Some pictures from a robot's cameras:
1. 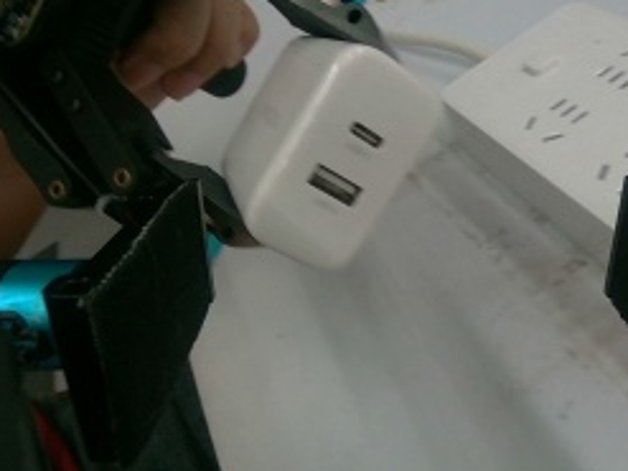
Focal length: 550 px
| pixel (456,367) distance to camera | 20.7cm |
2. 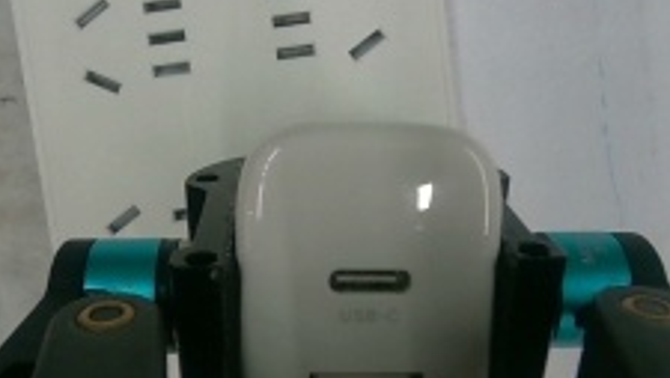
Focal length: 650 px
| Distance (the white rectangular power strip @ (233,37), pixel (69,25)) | 3.3cm |
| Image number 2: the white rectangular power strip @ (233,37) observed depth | 13.1cm |
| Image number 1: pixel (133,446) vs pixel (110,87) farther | pixel (110,87) |
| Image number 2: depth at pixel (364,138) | 8.8cm |
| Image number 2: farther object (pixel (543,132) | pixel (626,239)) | pixel (543,132) |
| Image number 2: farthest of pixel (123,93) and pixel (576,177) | pixel (576,177) |
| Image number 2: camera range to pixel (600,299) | 8.0cm |
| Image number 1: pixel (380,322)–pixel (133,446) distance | 16.4cm |
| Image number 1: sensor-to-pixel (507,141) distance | 22.6cm |
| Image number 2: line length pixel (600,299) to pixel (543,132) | 8.9cm |
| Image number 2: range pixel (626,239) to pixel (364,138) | 4.3cm |
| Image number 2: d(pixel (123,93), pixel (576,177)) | 10.8cm |
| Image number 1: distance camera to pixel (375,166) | 13.7cm |
